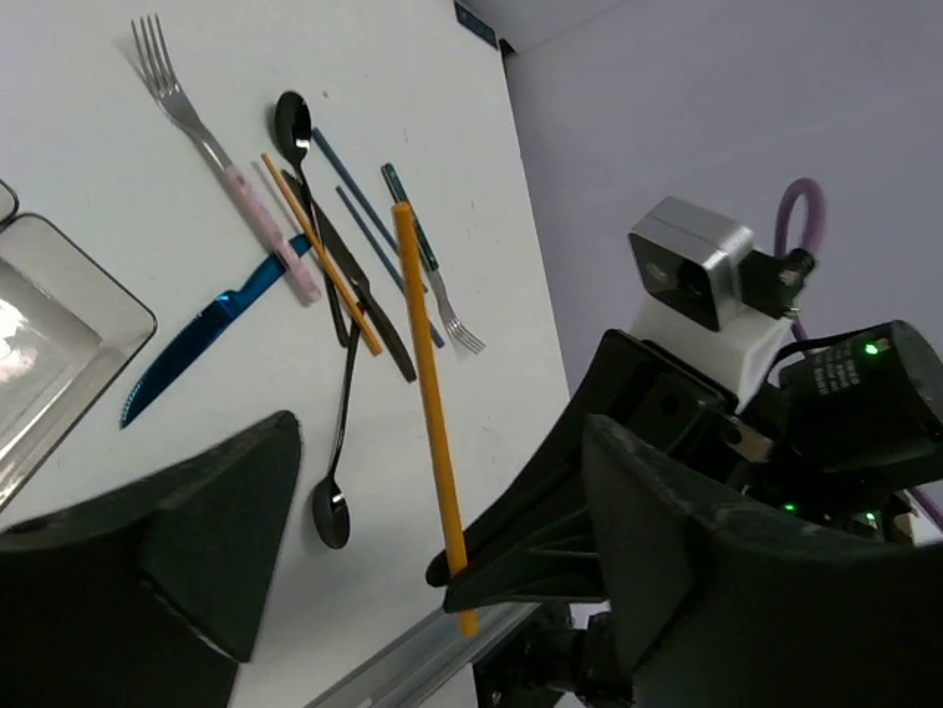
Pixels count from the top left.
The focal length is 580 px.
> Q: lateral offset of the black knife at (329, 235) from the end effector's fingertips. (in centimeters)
10.9cm to the left
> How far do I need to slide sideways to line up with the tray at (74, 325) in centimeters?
21.2cm to the left
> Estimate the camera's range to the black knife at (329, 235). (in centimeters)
roughly 49.4cm
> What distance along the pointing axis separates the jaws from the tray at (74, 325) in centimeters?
roughly 13.5cm
